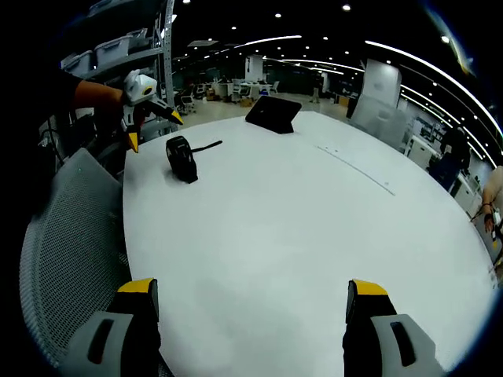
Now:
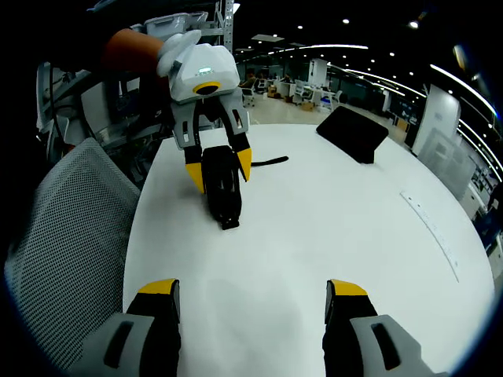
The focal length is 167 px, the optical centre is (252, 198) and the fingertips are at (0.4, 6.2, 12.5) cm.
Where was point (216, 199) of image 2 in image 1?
[180, 167]
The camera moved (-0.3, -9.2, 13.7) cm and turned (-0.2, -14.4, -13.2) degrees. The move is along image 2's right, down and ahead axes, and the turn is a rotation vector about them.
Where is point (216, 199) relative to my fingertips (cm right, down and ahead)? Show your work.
In image 1: (180, 167)
Lens distortion: too large to triangulate
Estimated depth ~ 21.0 cm
Right of the camera ~ -4.7 cm
Down from the camera ~ 0.0 cm
From the fingertips = (right, down, depth) - fingertips = (-4.7, 0.0, 21.0) - (0.4, 6.2, 12.5) = (-5.1, -6.2, 8.5) cm
Between the fingers? no
